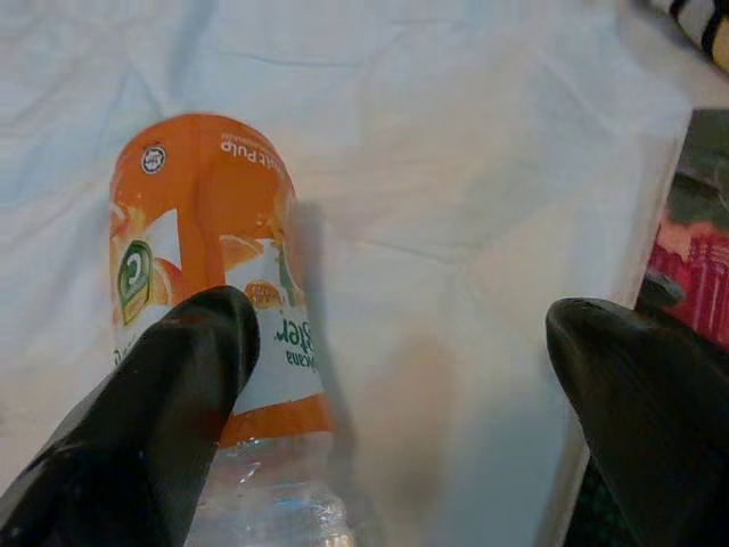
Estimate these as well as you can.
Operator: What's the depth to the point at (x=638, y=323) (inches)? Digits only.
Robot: 3.1
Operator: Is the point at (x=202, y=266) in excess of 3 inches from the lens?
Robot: yes
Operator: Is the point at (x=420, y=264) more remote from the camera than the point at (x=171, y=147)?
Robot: yes
